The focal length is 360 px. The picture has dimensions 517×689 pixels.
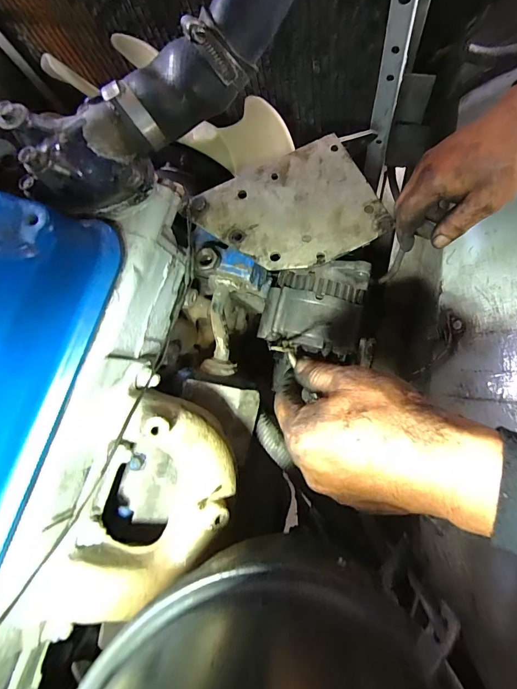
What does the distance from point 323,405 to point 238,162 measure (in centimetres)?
37.6

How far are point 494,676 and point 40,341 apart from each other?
39.4 cm

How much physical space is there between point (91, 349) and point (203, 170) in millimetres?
303

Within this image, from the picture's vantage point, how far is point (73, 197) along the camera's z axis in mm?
296

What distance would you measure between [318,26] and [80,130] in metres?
0.281

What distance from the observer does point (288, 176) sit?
37.8 centimetres

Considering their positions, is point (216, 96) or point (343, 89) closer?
point (216, 96)

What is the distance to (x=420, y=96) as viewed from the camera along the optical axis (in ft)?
1.464

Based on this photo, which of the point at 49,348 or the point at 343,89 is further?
the point at 343,89

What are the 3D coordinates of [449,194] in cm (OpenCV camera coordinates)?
(16.5, -13.0, 27.1)

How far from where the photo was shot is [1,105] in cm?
25.7

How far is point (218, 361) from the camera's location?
430mm

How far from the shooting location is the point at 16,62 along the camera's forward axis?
53.9cm

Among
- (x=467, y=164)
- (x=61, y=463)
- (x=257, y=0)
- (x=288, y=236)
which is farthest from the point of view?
(x=288, y=236)

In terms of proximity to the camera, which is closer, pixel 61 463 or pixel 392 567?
pixel 392 567

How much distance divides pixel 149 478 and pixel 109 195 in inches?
10.47

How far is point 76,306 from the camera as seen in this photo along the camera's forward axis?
0.961ft

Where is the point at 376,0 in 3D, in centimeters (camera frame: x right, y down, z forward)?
(11.3, -33.6, 27.8)

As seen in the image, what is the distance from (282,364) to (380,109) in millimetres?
348

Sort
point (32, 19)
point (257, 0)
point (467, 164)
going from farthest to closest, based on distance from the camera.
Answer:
1. point (32, 19)
2. point (467, 164)
3. point (257, 0)

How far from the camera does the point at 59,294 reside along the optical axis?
0.918 ft

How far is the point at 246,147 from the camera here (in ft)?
1.445

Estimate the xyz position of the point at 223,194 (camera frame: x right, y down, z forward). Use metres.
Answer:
(-0.037, -0.173, 0.392)
